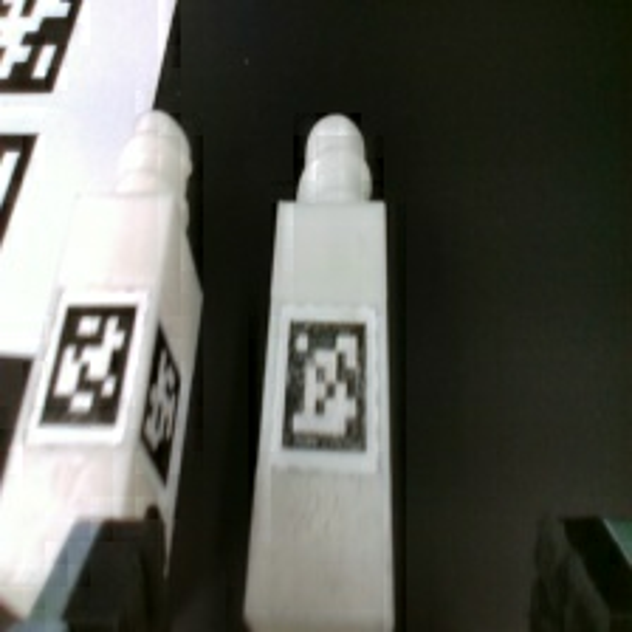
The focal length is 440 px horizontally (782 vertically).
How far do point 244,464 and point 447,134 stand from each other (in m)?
0.104

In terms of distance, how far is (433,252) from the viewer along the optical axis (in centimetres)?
15.5

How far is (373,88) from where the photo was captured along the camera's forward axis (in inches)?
7.17

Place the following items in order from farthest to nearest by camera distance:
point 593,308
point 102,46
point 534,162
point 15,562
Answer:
point 102,46, point 534,162, point 593,308, point 15,562

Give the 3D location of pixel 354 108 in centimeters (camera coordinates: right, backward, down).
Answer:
(1.3, -17.9, -4.6)

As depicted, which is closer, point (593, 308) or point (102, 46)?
point (593, 308)

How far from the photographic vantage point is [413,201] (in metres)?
0.163

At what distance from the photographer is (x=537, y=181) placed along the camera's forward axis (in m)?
0.163

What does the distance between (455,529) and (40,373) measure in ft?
0.366

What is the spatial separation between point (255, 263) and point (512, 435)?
3.50 inches

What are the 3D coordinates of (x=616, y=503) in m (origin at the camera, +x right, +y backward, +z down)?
(0.083, -0.126, 0.031)

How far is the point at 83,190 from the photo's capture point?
17.1 cm

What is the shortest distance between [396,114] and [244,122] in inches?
2.41

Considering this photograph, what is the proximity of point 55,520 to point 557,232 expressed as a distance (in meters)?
0.157

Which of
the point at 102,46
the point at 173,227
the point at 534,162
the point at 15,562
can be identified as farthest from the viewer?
the point at 102,46

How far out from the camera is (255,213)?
165 mm

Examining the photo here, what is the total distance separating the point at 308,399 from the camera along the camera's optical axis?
0.103 m

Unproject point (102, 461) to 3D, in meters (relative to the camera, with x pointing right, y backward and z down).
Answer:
(-0.050, -0.103, 0.019)

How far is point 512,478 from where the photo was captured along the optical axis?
0.424ft

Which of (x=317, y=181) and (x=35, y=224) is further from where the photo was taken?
(x=35, y=224)

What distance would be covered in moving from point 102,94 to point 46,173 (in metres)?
0.029

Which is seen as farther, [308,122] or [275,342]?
[308,122]

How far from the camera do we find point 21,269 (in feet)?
0.524
